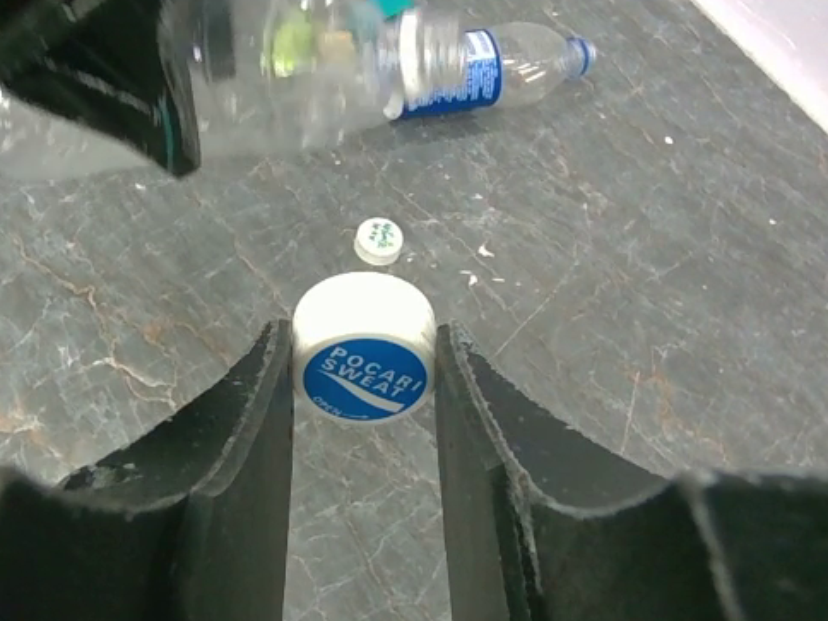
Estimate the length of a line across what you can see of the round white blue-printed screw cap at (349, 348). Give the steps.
Real size ≈ 2.6 cm
Opposite edges: (295, 348), (433, 348)
Size in the image = 433 − 295 = 138 px
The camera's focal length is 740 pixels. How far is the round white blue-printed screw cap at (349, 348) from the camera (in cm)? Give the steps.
Depth = focal length × real size ÷ size in the image = 740 × 2.6 ÷ 138 = 13.9 cm
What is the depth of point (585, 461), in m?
0.082
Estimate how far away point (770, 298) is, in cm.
50.6
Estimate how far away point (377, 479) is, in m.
0.073
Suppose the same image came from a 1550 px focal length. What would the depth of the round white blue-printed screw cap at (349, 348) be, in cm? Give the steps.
Depth = focal length × real size ÷ size in the image = 1550 × 2.6 ÷ 138 = 29.2 cm
